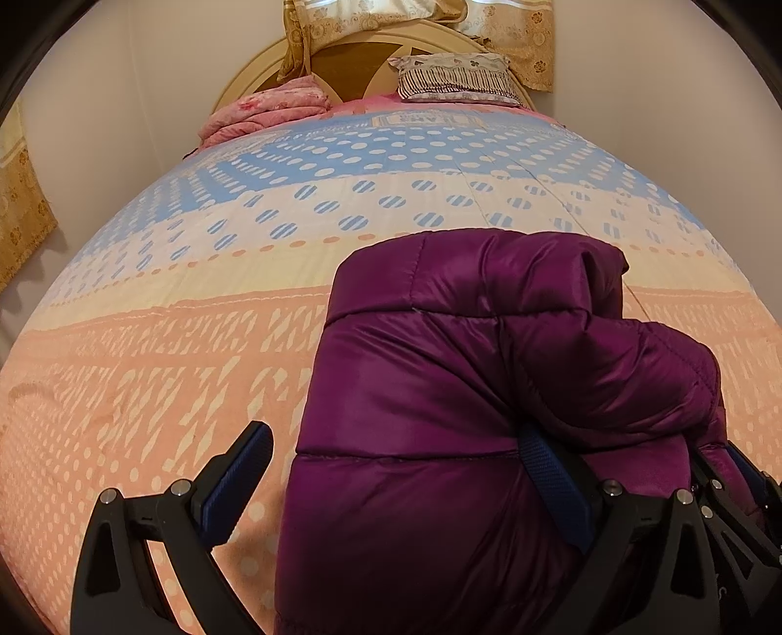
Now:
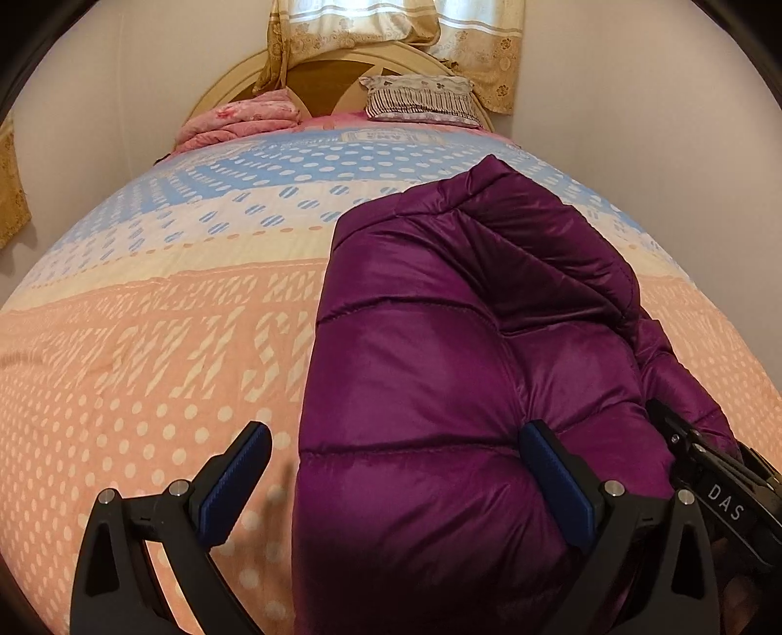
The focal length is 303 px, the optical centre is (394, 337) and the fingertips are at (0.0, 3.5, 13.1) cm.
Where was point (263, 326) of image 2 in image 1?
[258, 387]
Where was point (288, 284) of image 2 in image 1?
[291, 325]
